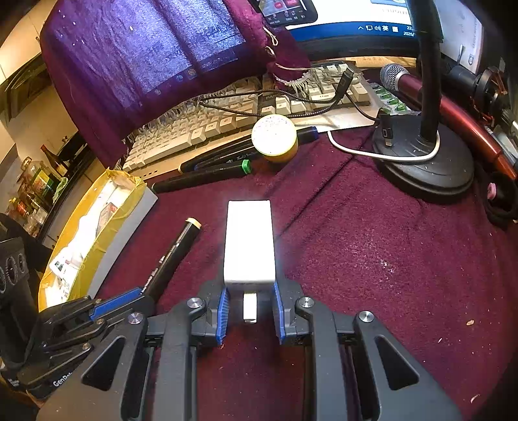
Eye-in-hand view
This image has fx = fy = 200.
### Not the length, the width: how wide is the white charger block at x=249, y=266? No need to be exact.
2 cm

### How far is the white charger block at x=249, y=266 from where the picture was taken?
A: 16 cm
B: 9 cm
B

